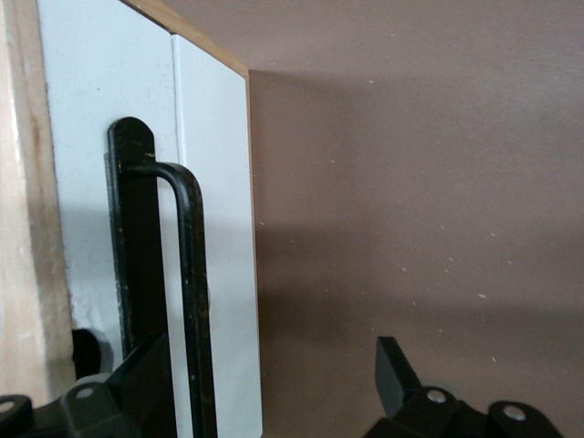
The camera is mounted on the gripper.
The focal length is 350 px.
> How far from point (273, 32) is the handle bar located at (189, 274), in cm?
around 23 centimetres
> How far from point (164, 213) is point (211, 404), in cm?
around 10 centimetres
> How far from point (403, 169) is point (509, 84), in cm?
around 9 centimetres
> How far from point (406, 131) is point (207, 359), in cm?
around 22 centimetres
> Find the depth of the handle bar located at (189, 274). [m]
around 0.16 metres
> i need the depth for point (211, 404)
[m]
around 0.17 metres
